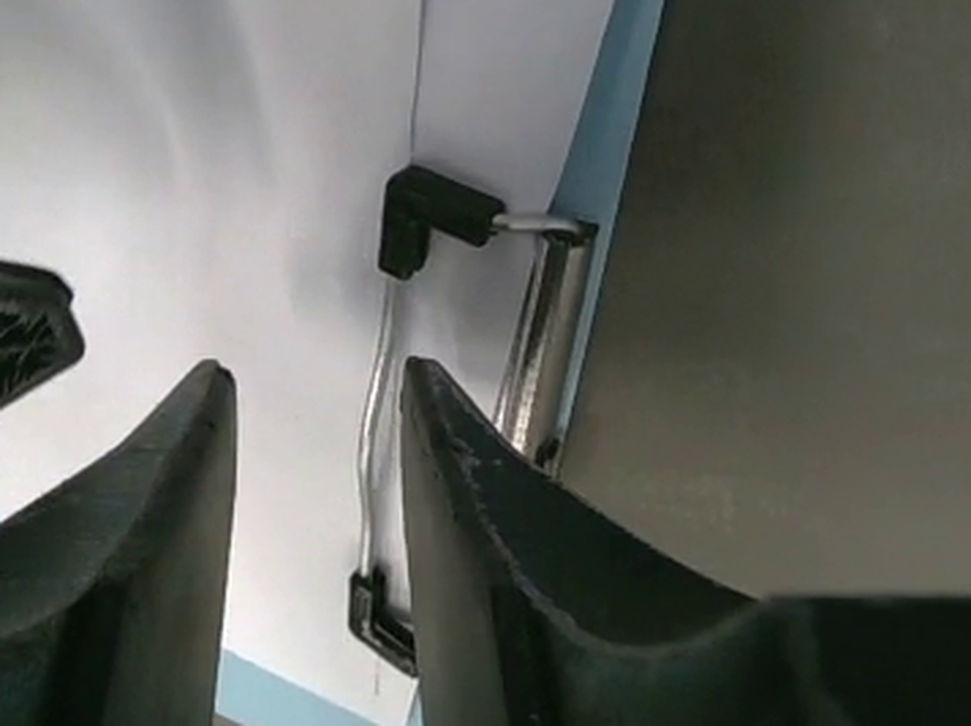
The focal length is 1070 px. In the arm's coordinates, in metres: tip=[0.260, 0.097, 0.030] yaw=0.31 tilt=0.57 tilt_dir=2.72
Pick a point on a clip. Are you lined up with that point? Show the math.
Clip: pixel (531, 327)
Where the gripper would land: (377, 309)
Gap right in the image ≈ 0.025 m
Gap up in the image ≈ 0.005 m
Image right, in the arm's axes = (cos(yaw), sin(yaw)) = (cos(0.31), sin(0.31)) = (0.952, 0.305)
Image up, in the arm's axes = (-sin(yaw), cos(yaw)) = (-0.305, 0.952)
Move = gap right · image right + gap up · image up = 0.025 · (0.952, 0.305) + 0.005 · (-0.305, 0.952) = (0.022, 0.012) m
Target = tip + move = (0.260, 0.097) + (0.022, 0.012) = (0.282, 0.109) m
Distance to move = √(0.022² + 0.012²) = 0.025 m
Lined up (within 0.02 m)? 0.025 ≥ 0.02, so no
